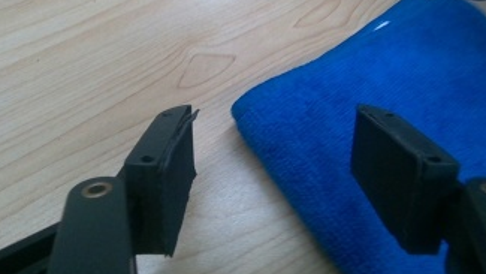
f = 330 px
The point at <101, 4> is 0.0 inches above the work surface.
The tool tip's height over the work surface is 0.9 inches.
